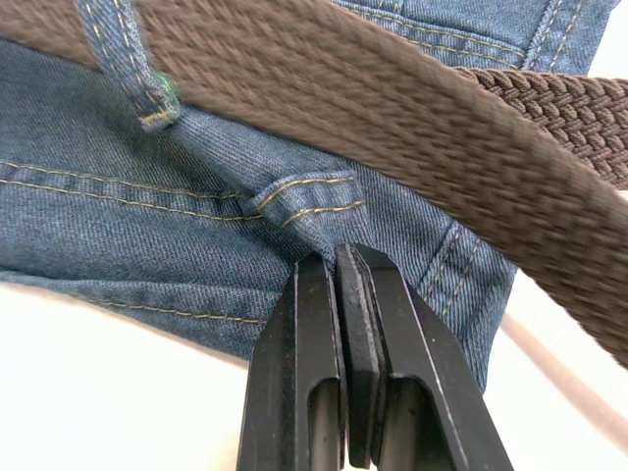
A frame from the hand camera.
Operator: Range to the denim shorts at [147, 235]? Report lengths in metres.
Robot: 0.100 metres
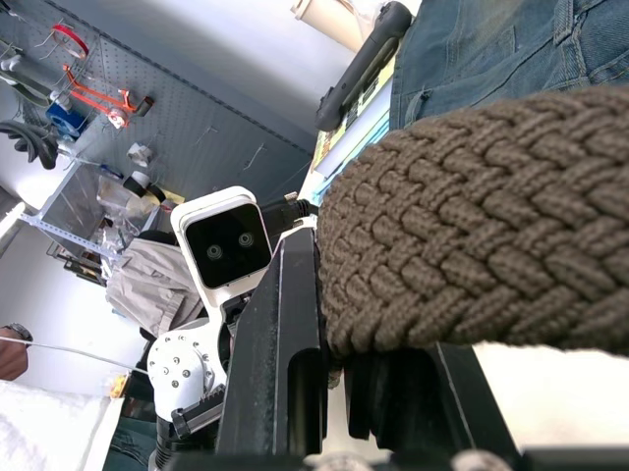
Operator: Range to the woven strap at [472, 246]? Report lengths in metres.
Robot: 0.055 metres
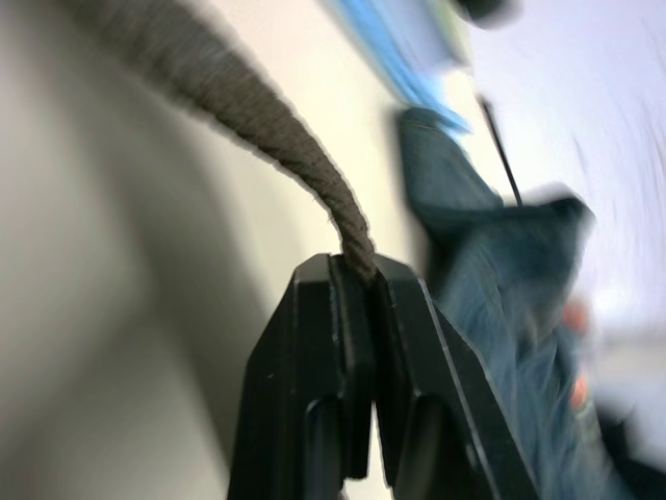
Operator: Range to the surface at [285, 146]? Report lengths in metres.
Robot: 0.071 metres
